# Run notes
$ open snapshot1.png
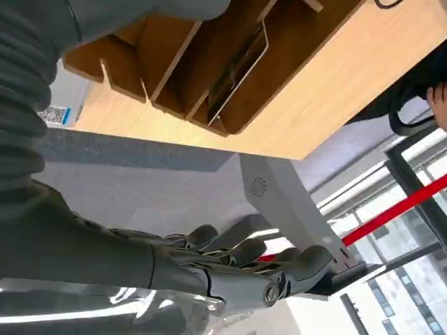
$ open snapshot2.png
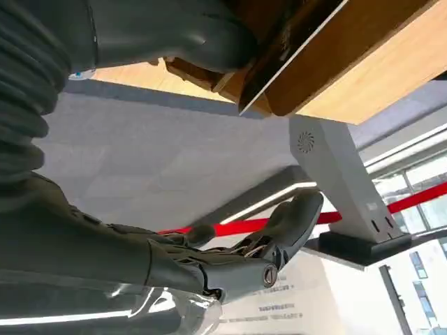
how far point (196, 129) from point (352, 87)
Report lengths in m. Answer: 1.73
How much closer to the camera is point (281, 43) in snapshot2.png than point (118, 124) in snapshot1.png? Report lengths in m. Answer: 0.27
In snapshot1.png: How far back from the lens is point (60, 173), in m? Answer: 1.73
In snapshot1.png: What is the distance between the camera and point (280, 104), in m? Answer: 0.44
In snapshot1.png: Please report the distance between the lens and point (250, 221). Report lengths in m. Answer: 3.19
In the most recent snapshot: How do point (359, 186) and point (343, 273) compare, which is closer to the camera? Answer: point (359, 186)
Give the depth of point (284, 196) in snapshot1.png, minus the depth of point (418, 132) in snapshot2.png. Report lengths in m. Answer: -1.20
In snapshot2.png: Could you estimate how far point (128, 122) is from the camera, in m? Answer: 1.88
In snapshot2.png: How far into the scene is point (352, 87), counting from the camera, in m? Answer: 0.41
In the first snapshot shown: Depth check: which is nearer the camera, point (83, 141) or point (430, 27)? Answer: point (430, 27)
